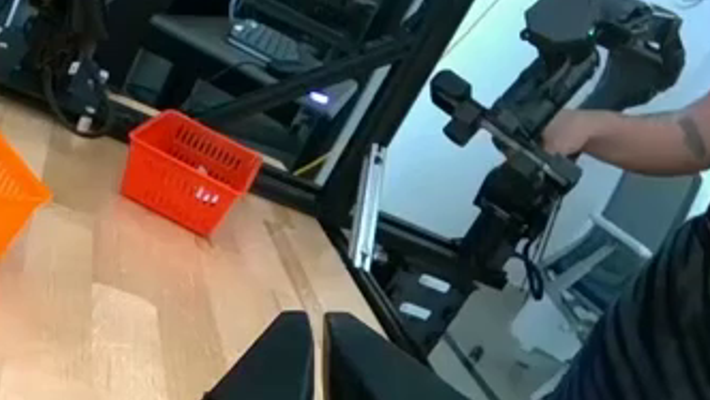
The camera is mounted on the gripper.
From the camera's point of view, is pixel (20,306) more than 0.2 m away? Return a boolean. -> True
